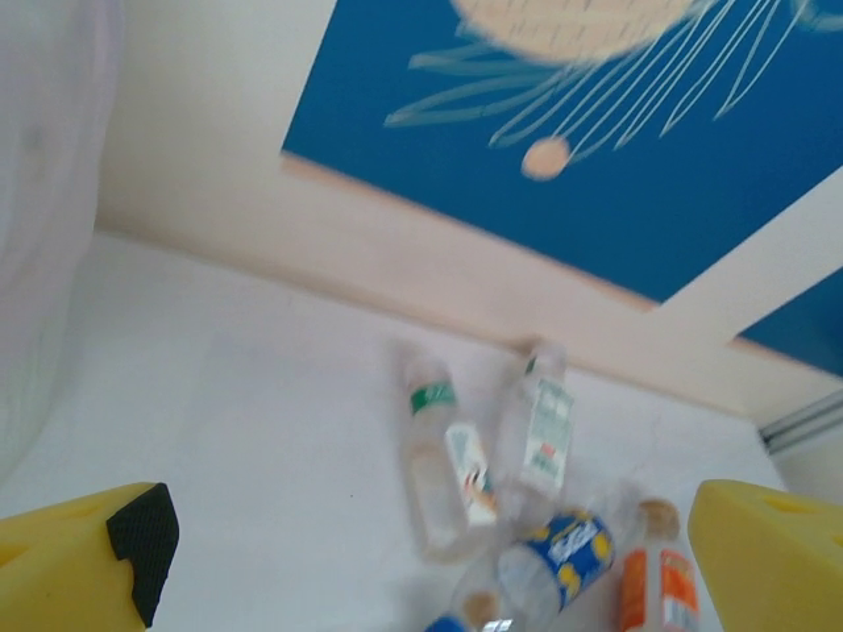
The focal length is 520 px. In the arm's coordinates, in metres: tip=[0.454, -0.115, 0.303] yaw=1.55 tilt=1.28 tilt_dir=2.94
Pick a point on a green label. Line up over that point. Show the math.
Green label: pixel (435, 394)
Spot straight below the gripper: below the picture
Offset right in the picture: about 0.136 m
Offset up in the picture: about 0.216 m
Picture right, in the arm's axes = (cos(yaw), sin(yaw)) = (cos(1.55), sin(1.55)) = (0.021, 1.000)
Picture up, in the arm's axes = (-sin(yaw), cos(yaw)) = (-1.000, 0.021)
Move = offset right * picture right + offset up * picture up = 0.136 * (0.021, 1.000) + 0.216 * (-1.000, 0.021) = (-0.213, 0.141) m
Target = tip + move = (0.454, -0.115) + (-0.213, 0.141) = (0.241, 0.026) m
Distance to move = sqrt((-0.213)^2 + 0.141^2) = 0.255 m
Lined up already (within 0.02 m)? 0.255 >= 0.02, so no
